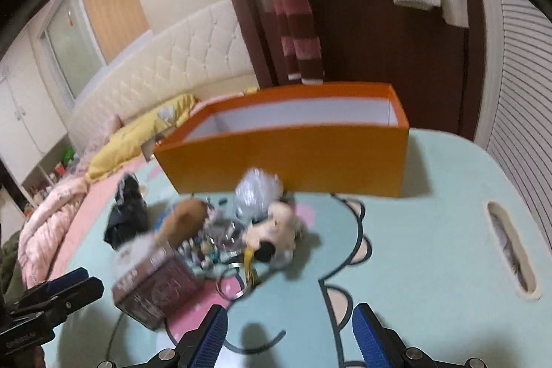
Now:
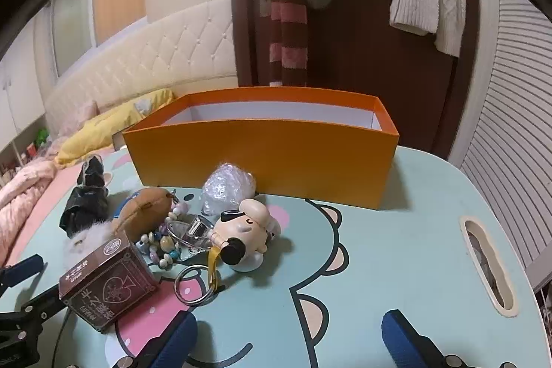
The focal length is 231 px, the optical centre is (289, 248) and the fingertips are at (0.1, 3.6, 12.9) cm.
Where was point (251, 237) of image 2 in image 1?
[279, 238]
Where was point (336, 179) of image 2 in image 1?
[357, 174]
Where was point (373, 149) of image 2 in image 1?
[385, 144]
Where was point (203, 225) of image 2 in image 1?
[238, 229]
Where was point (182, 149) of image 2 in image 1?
[211, 160]
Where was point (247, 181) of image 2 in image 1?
[274, 185]
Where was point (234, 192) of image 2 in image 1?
[262, 196]
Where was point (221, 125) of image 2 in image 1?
[243, 136]
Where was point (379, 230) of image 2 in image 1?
[401, 220]
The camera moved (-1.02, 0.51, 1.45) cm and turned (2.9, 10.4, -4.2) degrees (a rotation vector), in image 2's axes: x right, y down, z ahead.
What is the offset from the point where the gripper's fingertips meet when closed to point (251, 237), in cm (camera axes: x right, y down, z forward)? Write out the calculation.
In image 1: (279, 238)
Lens distortion: small
With the camera's turn undone = (279, 238) rotated by (-2.9, -10.4, 4.2) degrees = (237, 247)
Parallax in x = 237 - 251 = -14 px
Pixels from centre = 237 - 289 = -52 px
Depth = (focal length * move right - pixels from centre * move ahead) / parallax = (231 * (-1.02) - (-52) * 1.45) / (-14) = (-235.62 - (-75.4)) / (-14) = -160.22 / (-14) = 11.4 cm
Right of the camera = (x - centre x) * depth / focal length = (251 - 289) * 11.4 / 231 = -1.9 cm
Down from the camera = (y - centre y) * depth / focal length = (237 - 248) * 11.4 / 231 = -0.5 cm
From the fingertips = (right, down, depth) - fingertips = (-1.9, -0.5, 11.4) - (0.1, 3.6, 12.9) = (-2.0, -4.1, -1.5) cm
Between the fingers? no
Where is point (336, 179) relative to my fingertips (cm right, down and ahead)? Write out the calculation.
In image 1: (357, 174)
Lens distortion: too large to triangulate
Depth ~ 16.4 cm
Right of the camera ~ 3.5 cm
Down from the camera ~ -5.1 cm
From the fingertips = (right, down, depth) - fingertips = (3.5, -5.1, 16.4) - (0.1, 3.6, 12.9) = (3.4, -8.7, 3.5) cm
Between the fingers? no
